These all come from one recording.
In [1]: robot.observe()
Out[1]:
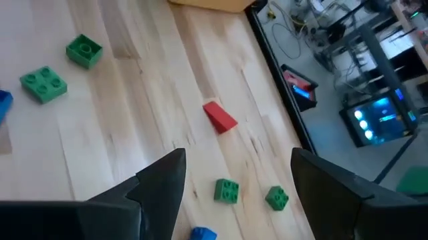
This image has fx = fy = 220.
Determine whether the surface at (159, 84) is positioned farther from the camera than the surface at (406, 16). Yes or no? no
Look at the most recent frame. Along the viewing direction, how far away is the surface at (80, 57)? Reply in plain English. The camera's distance to the surface at (80, 57) comes out to 28.4 centimetres.
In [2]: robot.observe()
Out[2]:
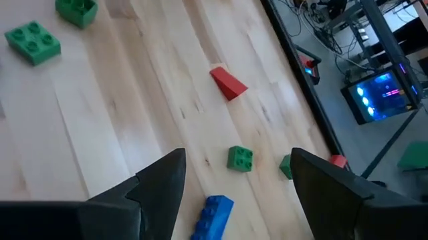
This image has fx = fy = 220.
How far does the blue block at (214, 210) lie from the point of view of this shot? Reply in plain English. Measured from the camera, the blue block at (214, 210) is 26.3 centimetres away.
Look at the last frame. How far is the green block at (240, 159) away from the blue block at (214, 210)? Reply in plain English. The real-world distance between the green block at (240, 159) and the blue block at (214, 210) is approximately 8.4 centimetres.
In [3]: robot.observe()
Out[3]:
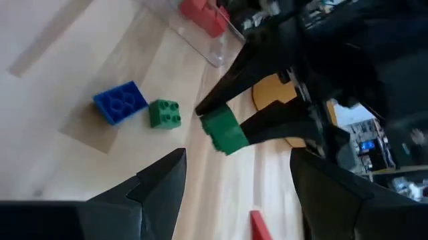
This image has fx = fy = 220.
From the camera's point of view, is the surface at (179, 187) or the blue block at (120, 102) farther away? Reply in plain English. Depth comparison of the blue block at (120, 102) and the surface at (179, 187): the farther is the blue block at (120, 102).
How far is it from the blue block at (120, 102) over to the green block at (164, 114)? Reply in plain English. The vector from the blue block at (120, 102) to the green block at (164, 114) has a length of 5.5 centimetres.
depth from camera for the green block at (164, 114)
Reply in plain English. The photo places the green block at (164, 114) at a depth of 25.6 centimetres.
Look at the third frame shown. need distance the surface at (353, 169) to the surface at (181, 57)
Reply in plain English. As the crow flies, the surface at (353, 169) to the surface at (181, 57) is 27.8 centimetres.
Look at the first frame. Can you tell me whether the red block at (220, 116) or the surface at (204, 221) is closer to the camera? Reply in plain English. Of the red block at (220, 116) and the surface at (204, 221), the shallower in depth is the surface at (204, 221).
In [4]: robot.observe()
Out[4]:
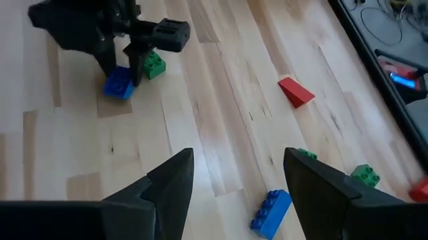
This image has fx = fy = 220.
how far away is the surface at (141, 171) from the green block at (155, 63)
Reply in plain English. The actual distance between the green block at (155, 63) and the surface at (141, 171) is close to 16.4 centimetres.
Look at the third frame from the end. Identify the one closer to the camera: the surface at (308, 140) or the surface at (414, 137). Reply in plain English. Depth-wise, of the surface at (308, 140) and the surface at (414, 137), the nearer is the surface at (308, 140).
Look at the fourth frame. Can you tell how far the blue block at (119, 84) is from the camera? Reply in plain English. The camera's distance to the blue block at (119, 84) comes out to 30.7 centimetres.
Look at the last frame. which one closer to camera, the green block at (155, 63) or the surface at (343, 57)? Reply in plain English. From the camera's viewpoint, the closer of the green block at (155, 63) and the surface at (343, 57) is the green block at (155, 63).
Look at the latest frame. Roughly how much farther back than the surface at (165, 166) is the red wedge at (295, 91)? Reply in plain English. The camera's distance to the red wedge at (295, 91) is greater than its distance to the surface at (165, 166) by 30.3 centimetres.
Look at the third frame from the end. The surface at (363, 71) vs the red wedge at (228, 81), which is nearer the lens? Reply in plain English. Comparing the surface at (363, 71) with the red wedge at (228, 81), the nearer to the camera is the red wedge at (228, 81).
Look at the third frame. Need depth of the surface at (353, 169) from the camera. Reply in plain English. The distance from the camera to the surface at (353, 169) is 17.9 centimetres.
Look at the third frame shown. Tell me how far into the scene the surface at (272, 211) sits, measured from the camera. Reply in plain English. The surface at (272, 211) is at a depth of 43.1 centimetres.
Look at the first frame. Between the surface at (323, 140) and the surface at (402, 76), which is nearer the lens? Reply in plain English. Comparing the surface at (402, 76) and the surface at (323, 140), the smaller distance from the camera belongs to the surface at (323, 140).
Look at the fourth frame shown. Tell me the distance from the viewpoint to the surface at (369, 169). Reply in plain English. Judging by eye, the surface at (369, 169) is 35.4 centimetres from the camera.
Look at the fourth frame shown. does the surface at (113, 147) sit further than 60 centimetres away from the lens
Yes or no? no
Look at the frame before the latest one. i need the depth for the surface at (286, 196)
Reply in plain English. The depth of the surface at (286, 196) is 50.3 centimetres.
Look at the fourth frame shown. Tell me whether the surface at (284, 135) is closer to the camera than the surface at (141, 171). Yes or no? no
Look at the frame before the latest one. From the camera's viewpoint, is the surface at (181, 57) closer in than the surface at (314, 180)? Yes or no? no
